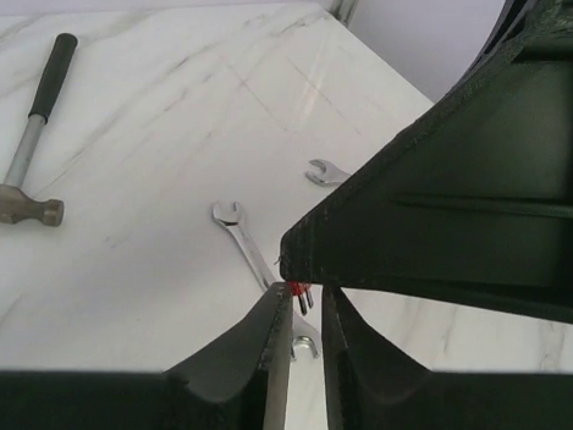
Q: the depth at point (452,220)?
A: About 4.6 inches
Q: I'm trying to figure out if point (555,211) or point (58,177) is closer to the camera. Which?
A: Point (555,211)
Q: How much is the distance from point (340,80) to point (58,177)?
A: About 15.0 inches
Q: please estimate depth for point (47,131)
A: About 16.5 inches
